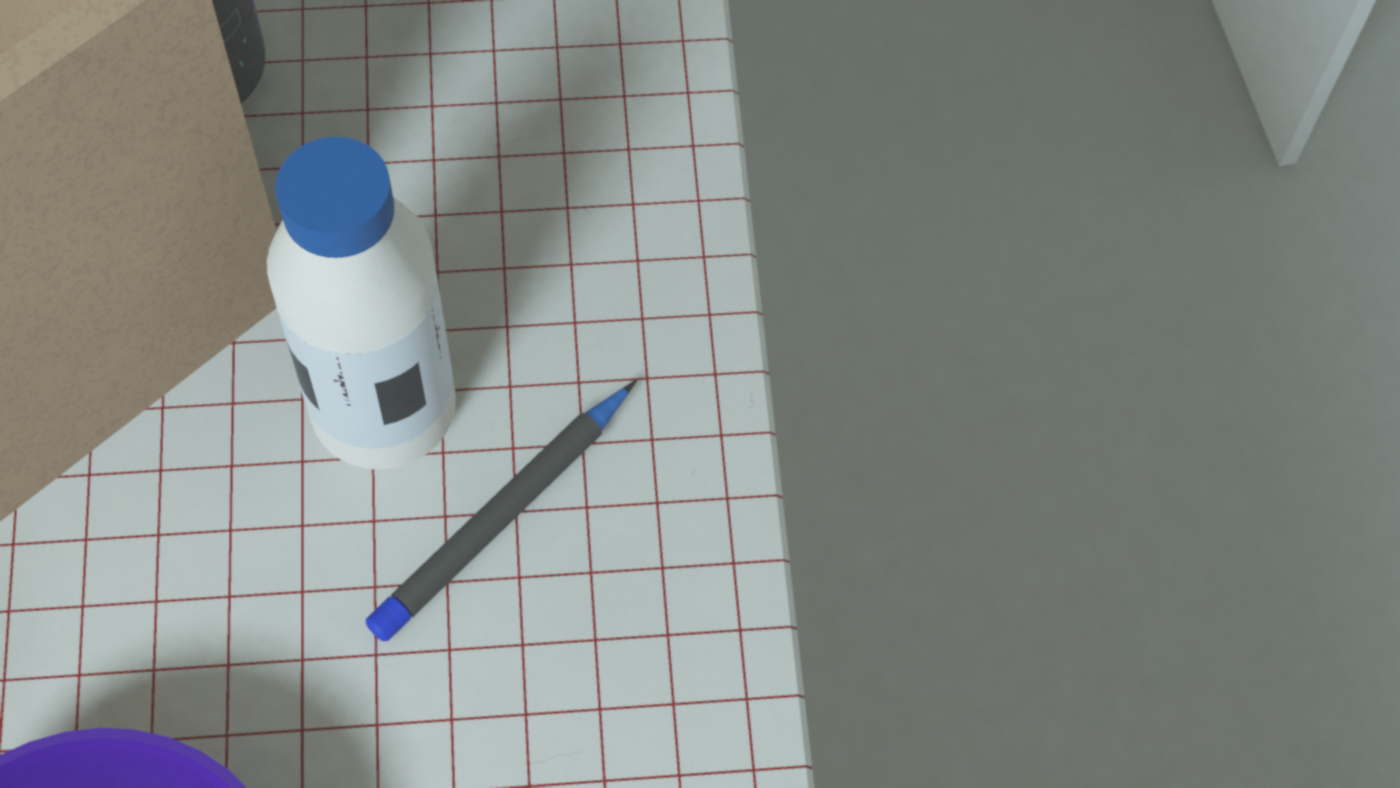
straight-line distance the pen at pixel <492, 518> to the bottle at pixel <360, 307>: 9.5 cm
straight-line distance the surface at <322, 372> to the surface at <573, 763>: 13.5 cm
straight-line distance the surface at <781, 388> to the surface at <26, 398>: 103.5 cm
